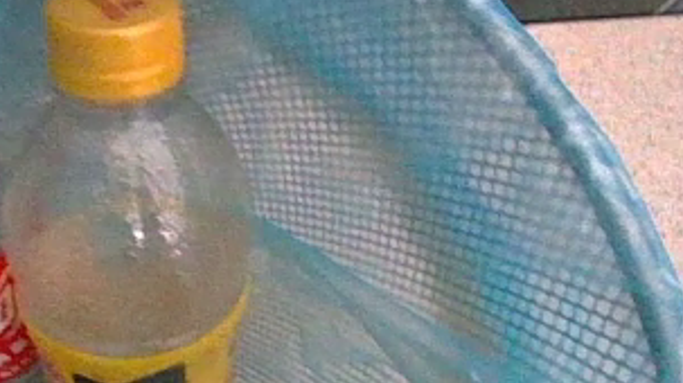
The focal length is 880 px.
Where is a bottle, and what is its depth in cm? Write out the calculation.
Position in the image: (125, 210)
Edge pixels: (3, 219), (249, 219)
Span in the image = 249 - 3 = 246 px
Physical span ≈ 6.3 cm
Distance = focal length * physical span / span in the image = 880 * 6.3 / 246 = 22.5 cm
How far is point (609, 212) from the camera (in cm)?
16.0
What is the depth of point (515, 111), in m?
0.17
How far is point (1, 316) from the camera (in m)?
0.24
